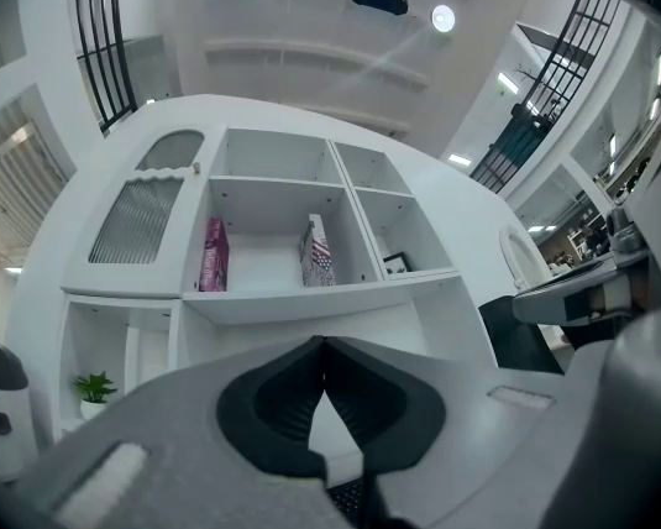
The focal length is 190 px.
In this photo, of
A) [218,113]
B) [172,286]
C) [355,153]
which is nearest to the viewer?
[172,286]

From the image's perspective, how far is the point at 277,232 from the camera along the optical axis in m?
0.660

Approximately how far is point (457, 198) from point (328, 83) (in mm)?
3556

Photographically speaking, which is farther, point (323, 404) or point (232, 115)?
point (232, 115)

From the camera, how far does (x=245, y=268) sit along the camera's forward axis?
574mm

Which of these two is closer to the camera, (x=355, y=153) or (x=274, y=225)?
(x=274, y=225)

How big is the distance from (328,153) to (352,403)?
74.9 centimetres

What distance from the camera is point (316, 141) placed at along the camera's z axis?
65.9 cm

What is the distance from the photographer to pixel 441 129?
3.623 meters

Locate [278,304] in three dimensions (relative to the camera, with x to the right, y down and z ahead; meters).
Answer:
(-0.104, 0.083, 0.367)

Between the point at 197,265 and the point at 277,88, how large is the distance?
4.204 meters

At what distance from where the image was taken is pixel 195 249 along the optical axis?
1.103ft

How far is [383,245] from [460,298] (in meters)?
0.383

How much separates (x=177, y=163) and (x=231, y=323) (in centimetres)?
47.1

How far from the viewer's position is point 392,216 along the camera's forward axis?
2.343 feet

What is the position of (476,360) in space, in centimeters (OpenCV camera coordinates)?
(43.1, 29.0, 45.2)

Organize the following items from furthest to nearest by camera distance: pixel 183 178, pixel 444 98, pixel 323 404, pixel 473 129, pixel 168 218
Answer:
1. pixel 473 129
2. pixel 444 98
3. pixel 323 404
4. pixel 183 178
5. pixel 168 218

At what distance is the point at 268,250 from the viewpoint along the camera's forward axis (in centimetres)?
62.9

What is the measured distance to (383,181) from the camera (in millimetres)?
793

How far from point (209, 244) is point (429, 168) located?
1703 mm

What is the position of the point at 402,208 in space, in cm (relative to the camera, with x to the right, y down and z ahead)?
(27.6, -21.2, 67.1)

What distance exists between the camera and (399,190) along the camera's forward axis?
70.2cm

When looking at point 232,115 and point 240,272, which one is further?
point 232,115
